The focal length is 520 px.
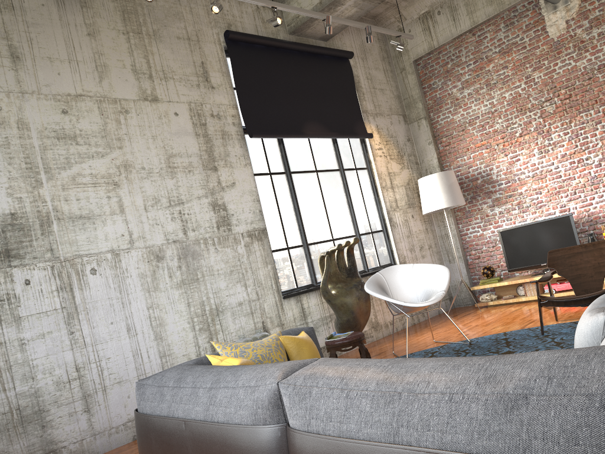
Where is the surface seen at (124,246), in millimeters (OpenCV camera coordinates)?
(-1842, 30, 5414)

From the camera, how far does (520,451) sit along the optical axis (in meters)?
1.21

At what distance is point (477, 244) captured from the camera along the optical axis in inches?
347

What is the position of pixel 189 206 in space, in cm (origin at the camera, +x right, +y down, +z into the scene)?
(-130, -44, 603)

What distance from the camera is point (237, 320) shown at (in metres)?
6.14

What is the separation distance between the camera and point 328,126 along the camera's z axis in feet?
25.8

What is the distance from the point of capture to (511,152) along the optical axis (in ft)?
26.9

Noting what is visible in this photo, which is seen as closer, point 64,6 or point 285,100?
point 64,6

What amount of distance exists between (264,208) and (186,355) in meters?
2.22

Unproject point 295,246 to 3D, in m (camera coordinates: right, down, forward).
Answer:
(-0.09, 0.03, 7.11)

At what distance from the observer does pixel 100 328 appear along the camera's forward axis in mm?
5087

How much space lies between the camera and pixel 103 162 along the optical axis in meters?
5.44

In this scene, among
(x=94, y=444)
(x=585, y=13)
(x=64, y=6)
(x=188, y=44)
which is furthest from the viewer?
(x=585, y=13)

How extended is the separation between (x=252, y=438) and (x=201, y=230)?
425 cm

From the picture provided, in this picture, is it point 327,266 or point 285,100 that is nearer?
point 327,266

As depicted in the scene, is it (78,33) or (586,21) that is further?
(586,21)

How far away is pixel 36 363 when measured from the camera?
466 cm

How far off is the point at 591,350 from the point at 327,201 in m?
6.51

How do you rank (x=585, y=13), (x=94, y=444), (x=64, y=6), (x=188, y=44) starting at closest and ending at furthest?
(x=94, y=444) < (x=64, y=6) < (x=188, y=44) < (x=585, y=13)

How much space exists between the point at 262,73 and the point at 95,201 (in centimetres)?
308

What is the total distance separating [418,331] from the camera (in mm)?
7514

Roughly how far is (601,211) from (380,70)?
13.8 ft

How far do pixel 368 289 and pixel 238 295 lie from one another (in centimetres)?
154
